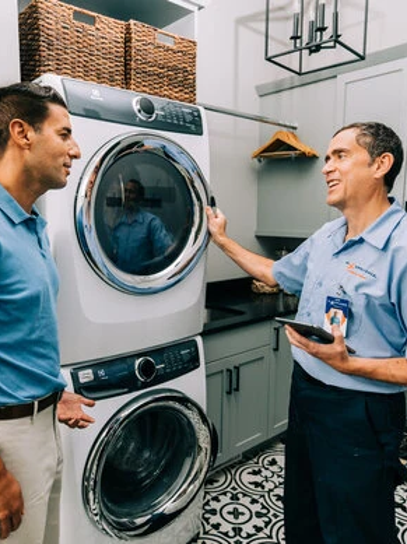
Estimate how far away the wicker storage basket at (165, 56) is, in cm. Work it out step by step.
Edge pixels: (128, 21), (194, 103)
Real size ≈ 43.5 cm
Size in the image = sqrt((194 - 128)^2 + (103 - 21)^2) = 105 px
Focal length ≈ 420 px
Distance = focal length * real size / size in the image = 420 * 43.5 / 105 = 174.0 cm
